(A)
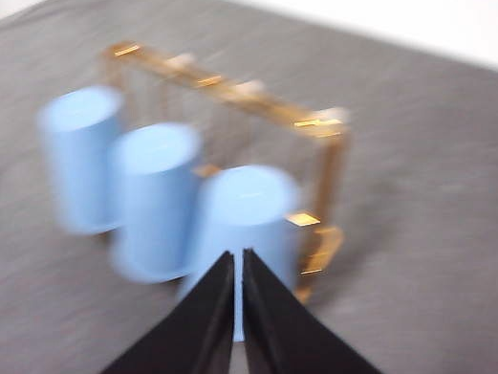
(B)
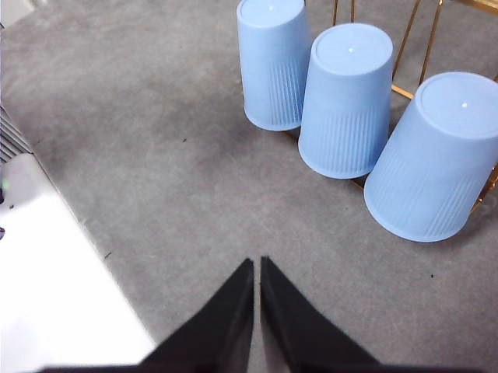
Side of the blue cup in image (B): right.
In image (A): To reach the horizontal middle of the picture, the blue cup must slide right.
